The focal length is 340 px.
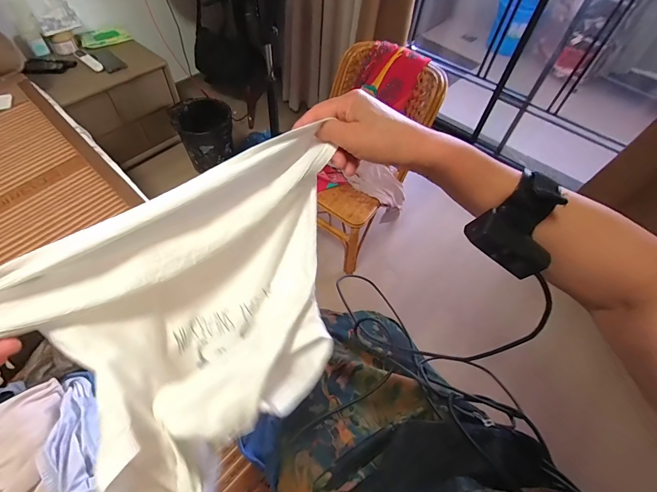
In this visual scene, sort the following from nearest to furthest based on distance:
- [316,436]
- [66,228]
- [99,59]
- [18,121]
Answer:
[316,436]
[66,228]
[18,121]
[99,59]

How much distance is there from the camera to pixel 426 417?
0.531m

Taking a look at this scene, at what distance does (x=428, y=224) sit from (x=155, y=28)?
4.845 feet

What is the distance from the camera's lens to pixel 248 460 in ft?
1.783

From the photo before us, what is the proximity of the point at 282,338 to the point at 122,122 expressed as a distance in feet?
4.744

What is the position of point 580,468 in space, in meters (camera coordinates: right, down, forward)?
(0.753, 0.666, 1.071)

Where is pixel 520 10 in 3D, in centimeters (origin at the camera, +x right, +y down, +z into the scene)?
(115.4, -142.5, 206.5)

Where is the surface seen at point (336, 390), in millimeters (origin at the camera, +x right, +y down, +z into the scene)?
(11, 231, 551)

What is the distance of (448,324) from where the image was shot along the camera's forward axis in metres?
1.337

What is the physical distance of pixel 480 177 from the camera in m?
0.309

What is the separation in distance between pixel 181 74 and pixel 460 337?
5.615ft

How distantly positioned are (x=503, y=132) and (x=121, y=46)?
1.856 metres

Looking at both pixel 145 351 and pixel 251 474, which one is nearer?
pixel 145 351

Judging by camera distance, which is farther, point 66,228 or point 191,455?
point 66,228

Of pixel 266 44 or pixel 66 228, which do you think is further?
pixel 266 44

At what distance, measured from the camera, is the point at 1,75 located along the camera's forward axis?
104.0 cm

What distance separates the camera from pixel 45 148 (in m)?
0.892

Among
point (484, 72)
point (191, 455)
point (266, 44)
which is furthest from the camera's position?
point (484, 72)

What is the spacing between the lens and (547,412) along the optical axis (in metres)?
1.105

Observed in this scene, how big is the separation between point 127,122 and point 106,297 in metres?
1.385

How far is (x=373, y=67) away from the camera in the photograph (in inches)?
43.27

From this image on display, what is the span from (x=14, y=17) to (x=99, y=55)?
279 mm

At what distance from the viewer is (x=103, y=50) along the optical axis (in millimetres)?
1348
